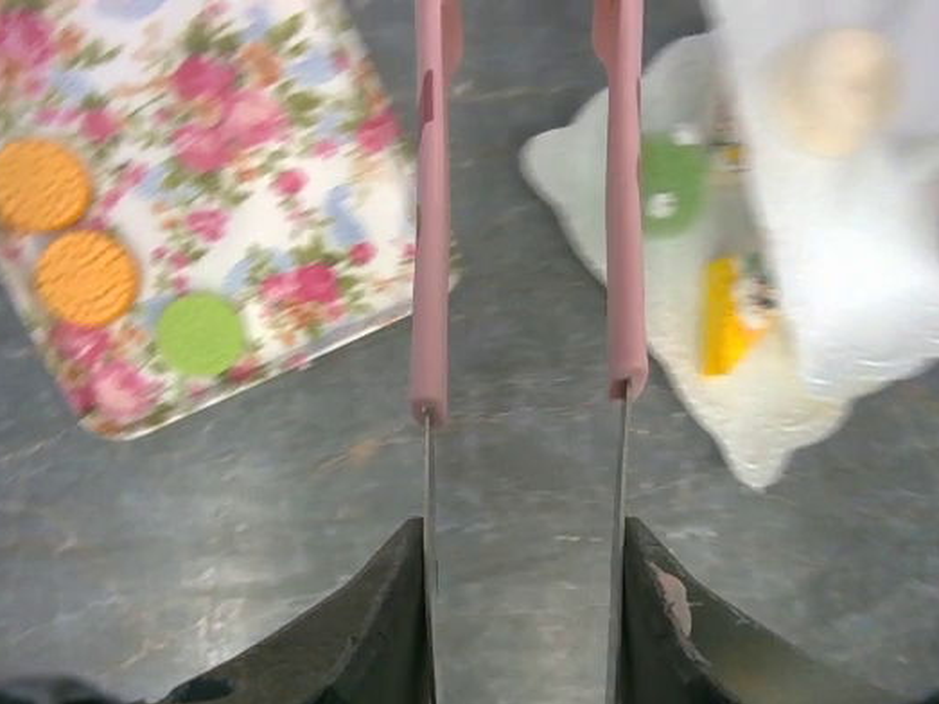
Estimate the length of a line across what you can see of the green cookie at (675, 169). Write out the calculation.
True size ~ 5.7 cm
Endpoints: (675, 130), (675, 234)
Apparent size = 234 - 130 = 104 px
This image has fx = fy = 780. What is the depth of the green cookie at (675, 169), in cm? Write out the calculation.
Depth = focal length * true size / apparent size = 780 * 5.7 / 104 = 42.8 cm
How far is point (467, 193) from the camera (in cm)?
45.2
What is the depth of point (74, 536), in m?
0.401
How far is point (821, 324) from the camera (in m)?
0.352
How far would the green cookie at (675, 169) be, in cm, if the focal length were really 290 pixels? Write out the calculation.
Depth = focal length * true size / apparent size = 290 * 5.7 / 104 = 15.9 cm
